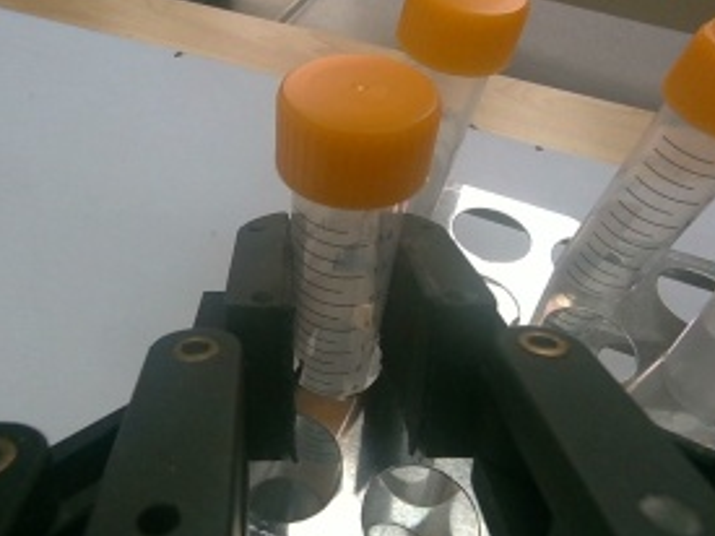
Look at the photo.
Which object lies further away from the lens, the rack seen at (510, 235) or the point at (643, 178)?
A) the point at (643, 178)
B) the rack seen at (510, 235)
B)
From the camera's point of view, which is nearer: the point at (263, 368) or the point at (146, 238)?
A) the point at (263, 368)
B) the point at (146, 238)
A)
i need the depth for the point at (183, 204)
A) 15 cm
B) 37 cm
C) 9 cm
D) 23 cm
D)
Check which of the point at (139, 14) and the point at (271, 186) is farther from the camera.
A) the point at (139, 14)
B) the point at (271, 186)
A)
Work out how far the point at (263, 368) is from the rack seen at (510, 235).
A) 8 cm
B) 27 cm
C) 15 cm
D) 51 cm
A)
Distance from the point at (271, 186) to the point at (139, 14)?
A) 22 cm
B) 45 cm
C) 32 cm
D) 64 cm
A)
